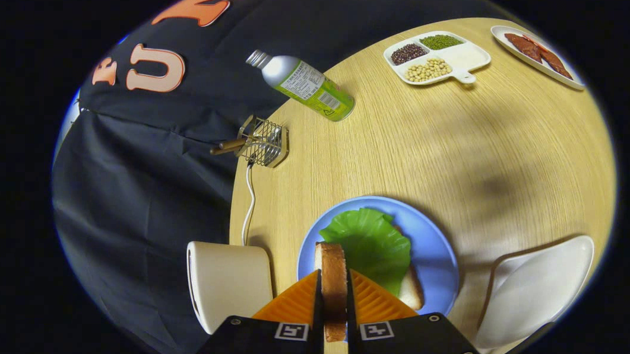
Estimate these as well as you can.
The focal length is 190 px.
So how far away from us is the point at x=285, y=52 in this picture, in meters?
~0.416 meters

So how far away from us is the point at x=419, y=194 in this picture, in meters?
~0.182 meters

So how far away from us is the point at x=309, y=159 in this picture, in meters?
~0.352 meters

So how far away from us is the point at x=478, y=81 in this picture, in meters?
~0.149 meters

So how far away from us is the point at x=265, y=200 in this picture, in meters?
~0.434 meters

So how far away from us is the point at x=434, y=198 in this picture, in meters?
~0.167 meters

